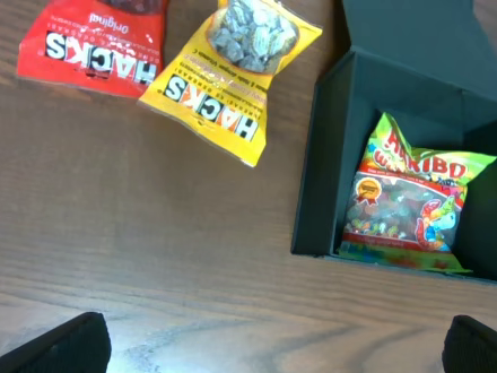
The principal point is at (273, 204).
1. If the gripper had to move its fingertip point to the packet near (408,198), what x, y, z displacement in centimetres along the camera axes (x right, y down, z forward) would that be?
(13.9, -4.0, 28.1)
